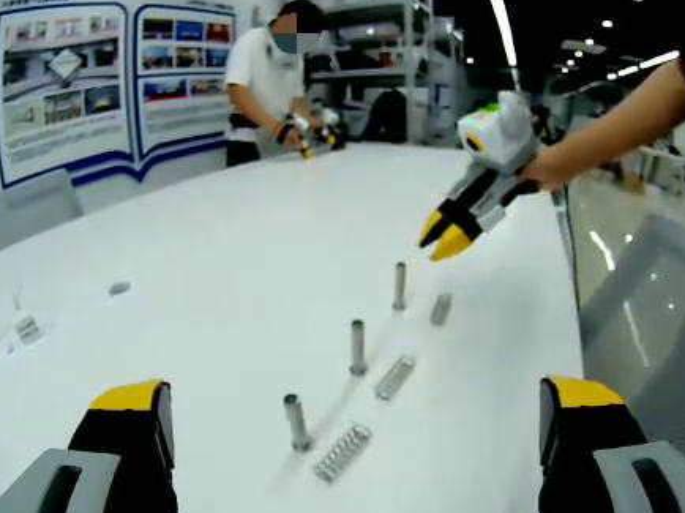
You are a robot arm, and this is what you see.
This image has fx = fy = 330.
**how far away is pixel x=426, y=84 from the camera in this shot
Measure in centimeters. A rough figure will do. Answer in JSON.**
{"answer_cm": 262}

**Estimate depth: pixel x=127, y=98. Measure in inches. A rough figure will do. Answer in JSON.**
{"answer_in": 66}

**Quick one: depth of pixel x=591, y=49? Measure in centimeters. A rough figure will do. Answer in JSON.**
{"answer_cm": 370}

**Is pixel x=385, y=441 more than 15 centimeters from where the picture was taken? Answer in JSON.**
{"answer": true}

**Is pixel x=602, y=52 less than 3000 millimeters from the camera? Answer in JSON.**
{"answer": false}

